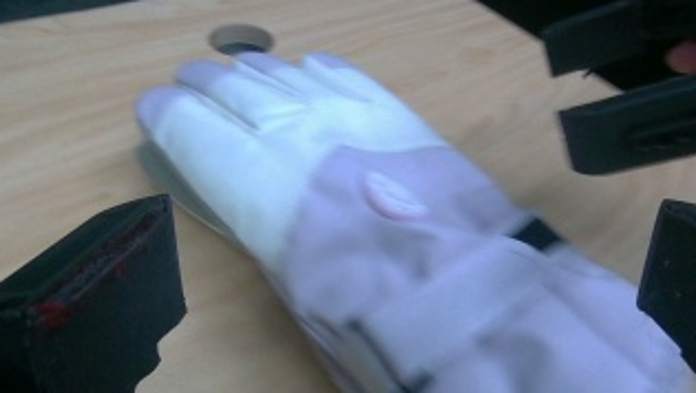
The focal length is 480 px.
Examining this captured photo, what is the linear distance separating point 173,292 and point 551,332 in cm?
12.2

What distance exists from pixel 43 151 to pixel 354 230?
20.1 cm

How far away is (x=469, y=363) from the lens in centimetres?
14.8

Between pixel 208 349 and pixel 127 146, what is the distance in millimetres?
139

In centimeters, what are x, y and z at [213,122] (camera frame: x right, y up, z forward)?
(-5.8, 3.2, 21.1)

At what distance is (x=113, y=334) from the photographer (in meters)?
0.071

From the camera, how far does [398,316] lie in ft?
0.508

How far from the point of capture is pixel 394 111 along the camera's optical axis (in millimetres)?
229

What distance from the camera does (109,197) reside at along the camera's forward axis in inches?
10.11

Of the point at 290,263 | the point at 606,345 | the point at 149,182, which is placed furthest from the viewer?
the point at 149,182

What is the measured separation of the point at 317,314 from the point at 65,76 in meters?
0.257

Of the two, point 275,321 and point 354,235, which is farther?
point 275,321

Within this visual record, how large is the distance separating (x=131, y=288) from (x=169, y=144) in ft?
0.502

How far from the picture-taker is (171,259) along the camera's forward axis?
0.087m

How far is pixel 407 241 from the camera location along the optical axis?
0.567 ft

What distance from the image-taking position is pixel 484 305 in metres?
0.158

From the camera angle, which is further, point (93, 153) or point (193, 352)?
point (93, 153)

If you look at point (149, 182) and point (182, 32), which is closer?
point (149, 182)

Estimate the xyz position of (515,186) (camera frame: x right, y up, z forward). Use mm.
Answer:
(109, 6, 307)

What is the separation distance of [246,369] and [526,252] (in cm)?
12.5

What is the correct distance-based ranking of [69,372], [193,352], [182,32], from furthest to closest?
[182,32]
[193,352]
[69,372]

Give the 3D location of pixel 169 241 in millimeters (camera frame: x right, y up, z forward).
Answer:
(-32, -8, 86)

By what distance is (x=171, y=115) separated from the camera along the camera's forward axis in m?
0.219
